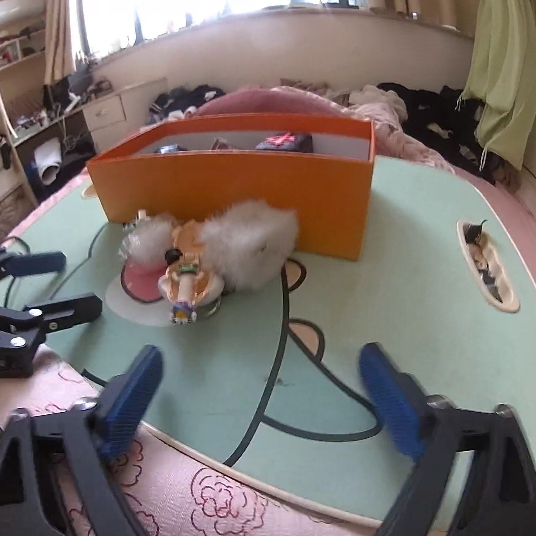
To grasp the white fluffy toy at pixel (250, 242), what opening width is needed in mm?

56

Give the depth of the orange box relative to the camera. (in mm)

137

Give me the range from the camera to the white fluffy toy at pixel (250, 242). (in mm)

132

